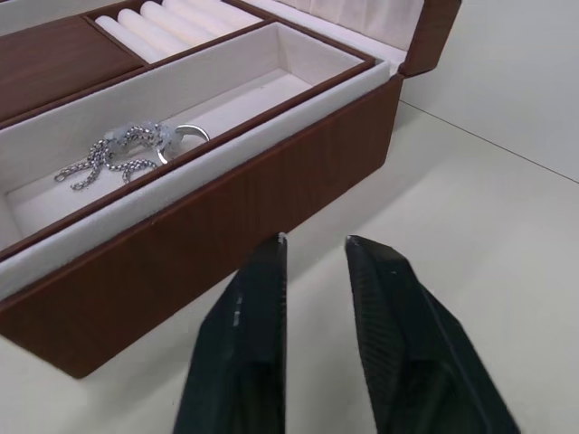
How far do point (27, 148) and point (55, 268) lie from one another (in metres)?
0.07

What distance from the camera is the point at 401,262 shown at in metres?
0.08

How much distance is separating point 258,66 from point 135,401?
0.17 meters

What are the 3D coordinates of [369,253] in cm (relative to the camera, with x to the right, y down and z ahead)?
(1.9, 0.9, 8.3)

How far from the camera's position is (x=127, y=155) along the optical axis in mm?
156

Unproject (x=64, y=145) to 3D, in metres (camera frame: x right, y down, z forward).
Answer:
(-0.097, -0.030, 0.153)

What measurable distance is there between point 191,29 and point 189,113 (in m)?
0.05

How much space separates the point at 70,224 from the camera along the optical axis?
10.2cm

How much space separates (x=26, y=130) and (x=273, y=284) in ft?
0.43

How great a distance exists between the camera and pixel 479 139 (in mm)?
217

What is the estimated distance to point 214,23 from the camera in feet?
0.65

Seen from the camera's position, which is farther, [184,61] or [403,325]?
[184,61]

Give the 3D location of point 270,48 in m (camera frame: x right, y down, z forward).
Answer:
(-0.010, -0.091, 0.195)

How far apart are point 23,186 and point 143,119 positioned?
0.192 ft

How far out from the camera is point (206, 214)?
12.8 cm

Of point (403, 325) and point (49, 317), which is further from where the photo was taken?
point (49, 317)

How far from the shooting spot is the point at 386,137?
190 mm

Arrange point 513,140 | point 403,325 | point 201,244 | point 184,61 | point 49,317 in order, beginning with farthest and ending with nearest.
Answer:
point 513,140 > point 184,61 > point 201,244 > point 49,317 > point 403,325

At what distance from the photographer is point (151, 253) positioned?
0.12m

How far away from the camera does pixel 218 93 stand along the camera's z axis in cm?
18.9

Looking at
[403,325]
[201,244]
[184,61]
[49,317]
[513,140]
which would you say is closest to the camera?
[403,325]

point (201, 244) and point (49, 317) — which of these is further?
point (201, 244)

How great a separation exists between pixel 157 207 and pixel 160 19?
148 millimetres
